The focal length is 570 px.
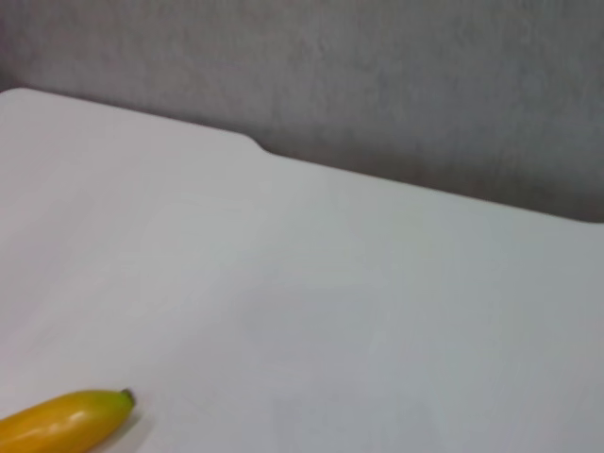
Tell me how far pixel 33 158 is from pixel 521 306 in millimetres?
546

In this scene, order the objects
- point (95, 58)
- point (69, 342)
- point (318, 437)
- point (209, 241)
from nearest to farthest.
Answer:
1. point (318, 437)
2. point (69, 342)
3. point (209, 241)
4. point (95, 58)

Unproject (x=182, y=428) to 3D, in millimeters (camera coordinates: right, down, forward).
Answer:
(-81, 130, 373)

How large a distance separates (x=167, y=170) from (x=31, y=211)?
13.9 cm

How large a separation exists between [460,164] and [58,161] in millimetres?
439

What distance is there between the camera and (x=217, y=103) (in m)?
0.65

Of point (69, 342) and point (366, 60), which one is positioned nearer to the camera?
point (69, 342)

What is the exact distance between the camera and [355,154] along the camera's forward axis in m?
0.60

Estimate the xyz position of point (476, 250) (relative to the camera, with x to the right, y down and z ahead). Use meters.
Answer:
(0.141, 0.019, 0.481)

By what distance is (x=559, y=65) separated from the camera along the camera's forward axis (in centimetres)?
44.6

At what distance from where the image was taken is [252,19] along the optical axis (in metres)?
0.55

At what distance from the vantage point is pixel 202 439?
366 millimetres

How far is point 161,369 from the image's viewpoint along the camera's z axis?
0.41m

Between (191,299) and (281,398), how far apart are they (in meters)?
0.12

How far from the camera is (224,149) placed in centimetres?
63.9

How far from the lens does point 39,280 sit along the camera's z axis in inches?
19.50

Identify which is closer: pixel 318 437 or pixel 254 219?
pixel 318 437

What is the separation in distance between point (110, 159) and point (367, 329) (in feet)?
1.24

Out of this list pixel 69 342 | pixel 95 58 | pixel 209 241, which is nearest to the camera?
pixel 69 342

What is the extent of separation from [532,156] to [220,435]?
1.151ft

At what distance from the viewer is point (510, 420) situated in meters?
0.36

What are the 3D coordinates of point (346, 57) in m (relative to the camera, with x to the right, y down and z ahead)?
(0.035, -0.158, 0.529)

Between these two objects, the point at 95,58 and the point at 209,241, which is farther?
the point at 95,58
